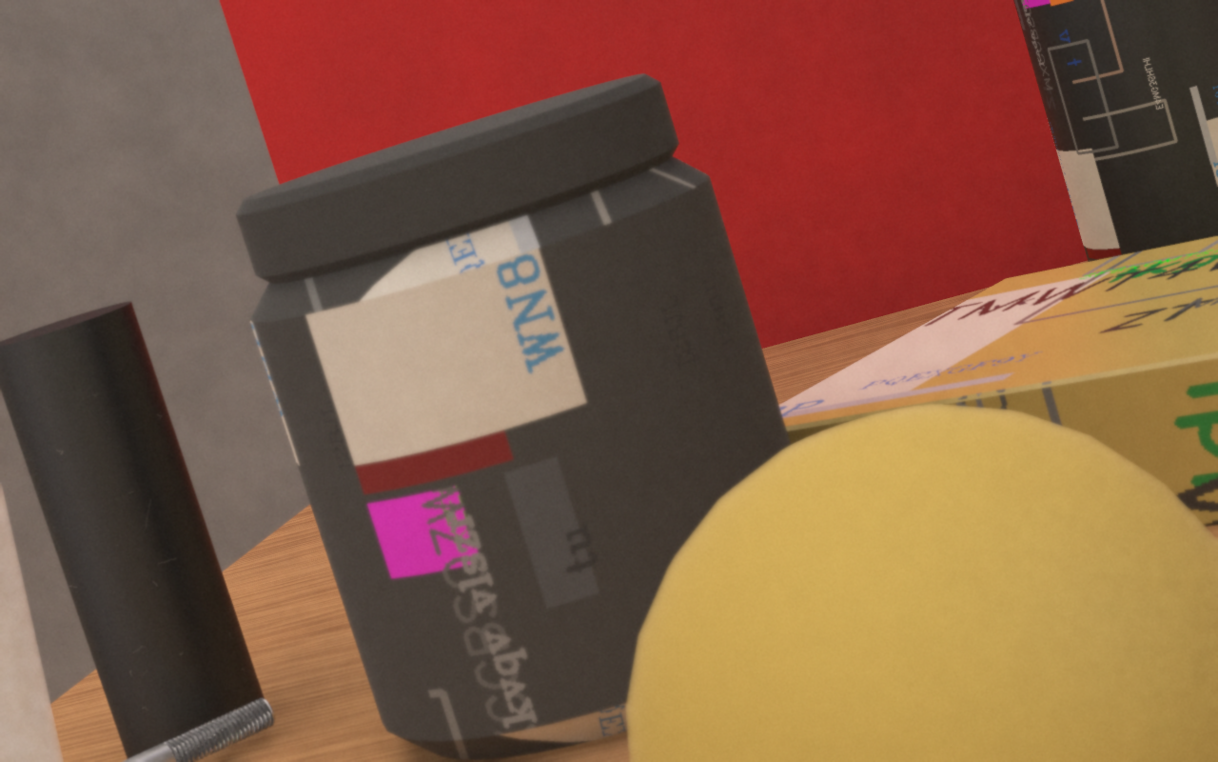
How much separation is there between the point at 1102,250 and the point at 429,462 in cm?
24.2

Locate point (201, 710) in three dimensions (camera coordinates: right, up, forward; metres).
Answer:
(-0.079, -0.064, 0.536)

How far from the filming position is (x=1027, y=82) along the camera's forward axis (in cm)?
82.4

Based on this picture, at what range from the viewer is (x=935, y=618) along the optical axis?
255 millimetres

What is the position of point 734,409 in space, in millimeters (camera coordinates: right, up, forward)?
(21, -5, 459)

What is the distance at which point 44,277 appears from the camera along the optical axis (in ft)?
9.185

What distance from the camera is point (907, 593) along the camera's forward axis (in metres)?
0.257

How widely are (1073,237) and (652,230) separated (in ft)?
1.323

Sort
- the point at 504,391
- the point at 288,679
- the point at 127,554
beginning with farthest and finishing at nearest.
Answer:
the point at 288,679, the point at 127,554, the point at 504,391

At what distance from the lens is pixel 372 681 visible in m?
0.477

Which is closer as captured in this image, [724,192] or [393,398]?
[393,398]

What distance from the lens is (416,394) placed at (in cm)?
44.3

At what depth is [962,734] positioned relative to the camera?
0.827 feet

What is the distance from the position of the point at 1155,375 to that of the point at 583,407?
0.326 ft

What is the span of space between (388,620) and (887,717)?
0.711ft

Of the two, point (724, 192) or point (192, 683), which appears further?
point (724, 192)

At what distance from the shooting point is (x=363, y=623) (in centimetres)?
46.9
